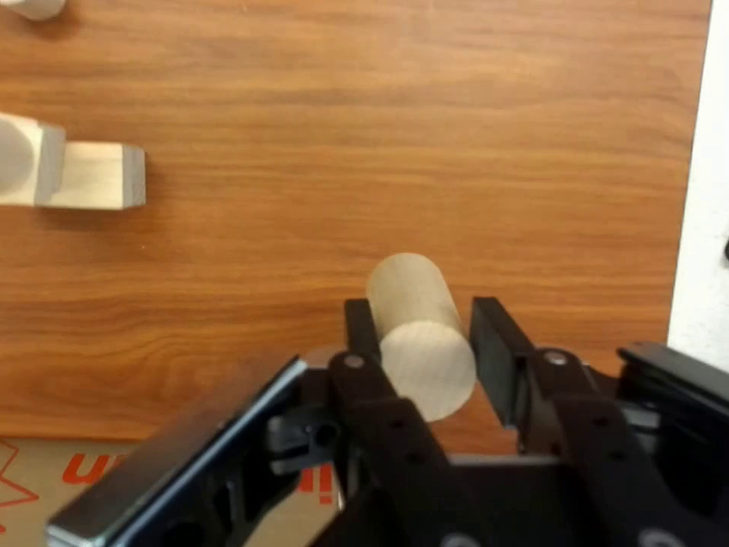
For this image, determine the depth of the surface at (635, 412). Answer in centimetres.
~11.1 centimetres
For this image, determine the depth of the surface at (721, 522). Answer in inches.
~3.9 inches
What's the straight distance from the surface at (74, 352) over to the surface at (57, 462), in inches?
~2.6 inches
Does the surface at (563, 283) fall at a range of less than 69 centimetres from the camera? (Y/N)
Y
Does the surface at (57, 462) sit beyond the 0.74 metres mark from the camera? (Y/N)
N
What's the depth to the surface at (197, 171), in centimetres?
~29.8 centimetres
